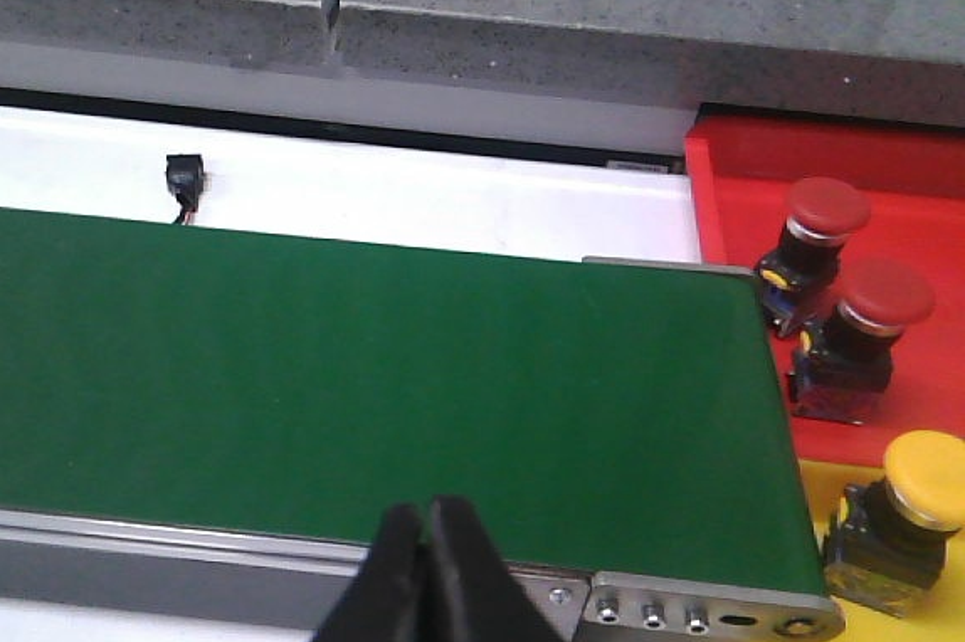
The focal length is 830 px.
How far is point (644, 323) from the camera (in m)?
0.340
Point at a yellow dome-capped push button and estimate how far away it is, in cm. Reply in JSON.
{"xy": [925, 459], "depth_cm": 29.2}
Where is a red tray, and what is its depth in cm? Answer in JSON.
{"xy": [747, 158], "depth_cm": 51.5}
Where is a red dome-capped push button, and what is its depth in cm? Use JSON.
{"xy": [827, 207], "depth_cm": 38.5}
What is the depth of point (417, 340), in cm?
33.1
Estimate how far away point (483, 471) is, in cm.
29.2
